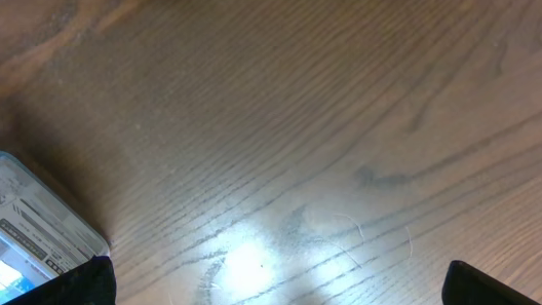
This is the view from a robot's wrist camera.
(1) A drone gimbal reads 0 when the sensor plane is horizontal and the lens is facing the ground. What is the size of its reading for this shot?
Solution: 14°
